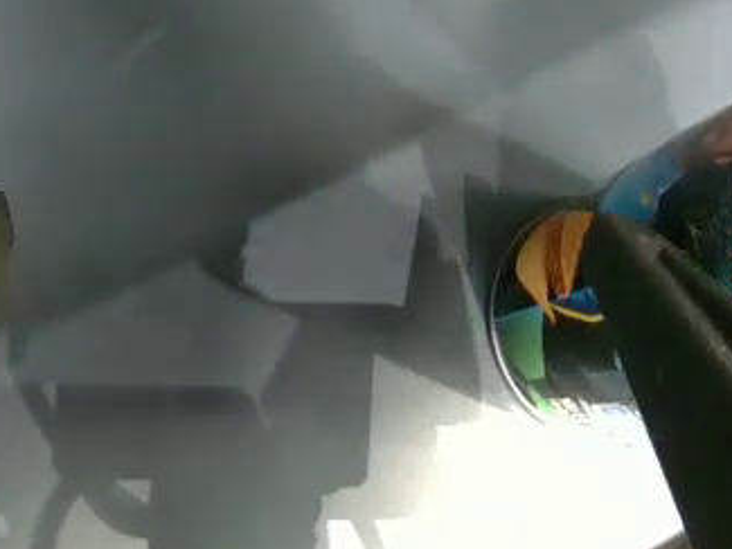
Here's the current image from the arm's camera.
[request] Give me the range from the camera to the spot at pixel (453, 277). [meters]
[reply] Roughly 0.201 m.
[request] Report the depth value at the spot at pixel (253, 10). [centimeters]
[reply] Roughly 20.7 cm.
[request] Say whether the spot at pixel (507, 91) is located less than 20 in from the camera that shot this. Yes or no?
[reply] Yes.
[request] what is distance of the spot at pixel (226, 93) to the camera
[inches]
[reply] Roughly 7.9 in.
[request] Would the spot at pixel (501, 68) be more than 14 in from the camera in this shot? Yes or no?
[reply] No.
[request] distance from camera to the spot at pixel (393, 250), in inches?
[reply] Roughly 7.8 in.
